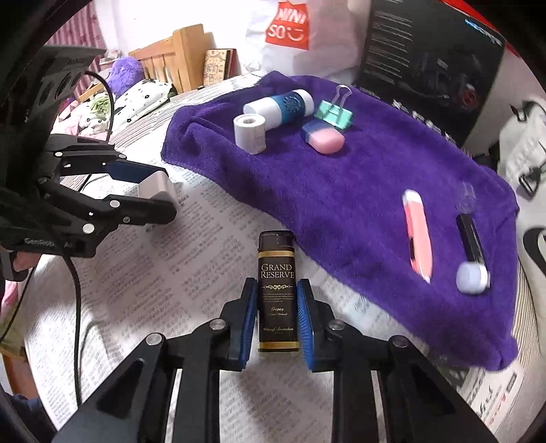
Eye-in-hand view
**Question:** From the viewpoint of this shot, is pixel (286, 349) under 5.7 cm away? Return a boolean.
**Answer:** False

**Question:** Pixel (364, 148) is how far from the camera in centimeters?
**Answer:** 19.7 cm.

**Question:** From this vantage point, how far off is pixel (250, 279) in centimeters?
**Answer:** 11.8 cm.

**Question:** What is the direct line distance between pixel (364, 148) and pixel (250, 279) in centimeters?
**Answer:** 17.8 cm.

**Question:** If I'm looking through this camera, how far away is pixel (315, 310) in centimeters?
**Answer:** 9.0 cm.

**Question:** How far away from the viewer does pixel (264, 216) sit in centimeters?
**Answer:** 15.6 cm.

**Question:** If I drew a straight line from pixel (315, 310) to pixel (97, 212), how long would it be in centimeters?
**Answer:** 12.9 cm.

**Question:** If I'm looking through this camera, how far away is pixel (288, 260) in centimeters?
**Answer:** 12.7 cm.

